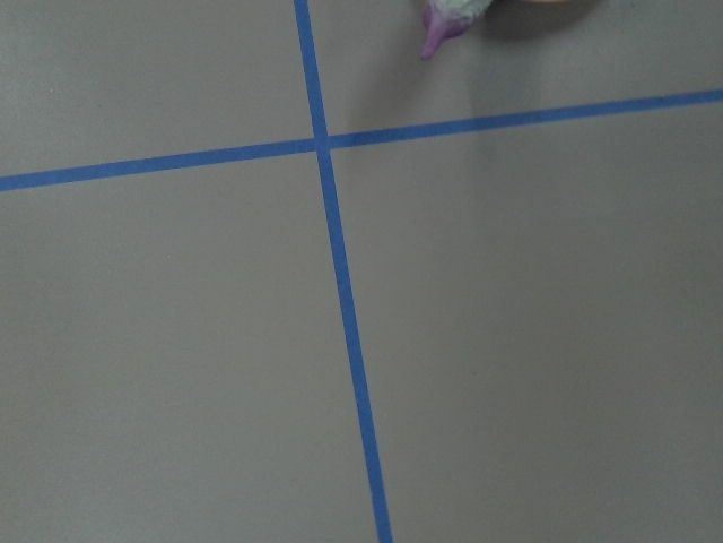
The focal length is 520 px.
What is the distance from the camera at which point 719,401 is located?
1.334 ft

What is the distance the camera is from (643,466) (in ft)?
1.31

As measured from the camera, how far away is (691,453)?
40.3cm

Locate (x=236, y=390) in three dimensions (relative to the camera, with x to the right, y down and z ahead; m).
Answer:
(-0.090, 0.084, 0.379)

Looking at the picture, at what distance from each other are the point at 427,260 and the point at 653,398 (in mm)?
205

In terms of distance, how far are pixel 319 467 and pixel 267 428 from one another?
48mm

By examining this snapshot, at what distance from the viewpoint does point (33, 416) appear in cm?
36.7

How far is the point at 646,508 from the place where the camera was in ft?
1.31

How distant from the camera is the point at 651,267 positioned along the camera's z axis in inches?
16.03

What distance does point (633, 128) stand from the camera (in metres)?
0.41

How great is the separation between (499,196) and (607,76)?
0.13m

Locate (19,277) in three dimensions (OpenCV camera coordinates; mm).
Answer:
(-242, 3, 370)

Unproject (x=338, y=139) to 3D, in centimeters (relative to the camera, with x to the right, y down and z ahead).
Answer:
(-1.7, -10.0, 39.3)

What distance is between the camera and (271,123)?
0.39 meters

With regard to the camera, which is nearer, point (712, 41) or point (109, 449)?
point (109, 449)

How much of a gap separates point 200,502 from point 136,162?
24.9cm

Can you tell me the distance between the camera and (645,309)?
15.96 inches

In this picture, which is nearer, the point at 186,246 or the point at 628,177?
the point at 186,246

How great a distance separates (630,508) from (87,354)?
41.8 cm

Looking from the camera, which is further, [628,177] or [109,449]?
[628,177]

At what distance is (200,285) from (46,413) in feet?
0.45
